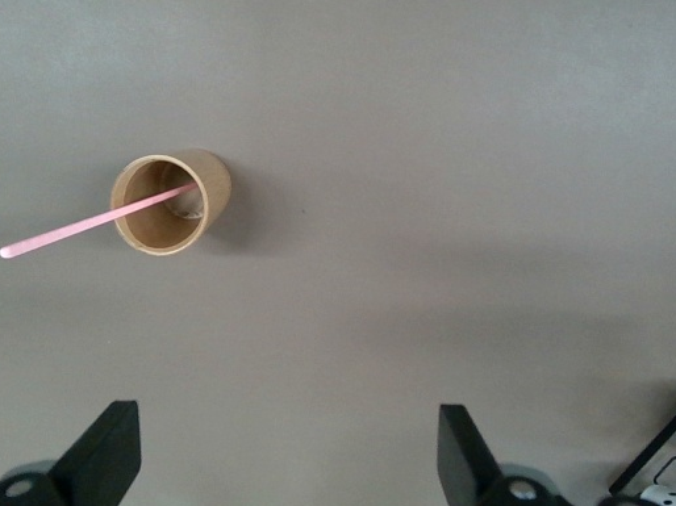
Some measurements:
The camera depth at pixel column 675, row 185 is 0.563 m.
Along the camera's viewing axis, pixel column 159, row 19 is 0.487 m out.
In camera coordinates, pixel column 618, row 108 has a depth of 0.537 m.
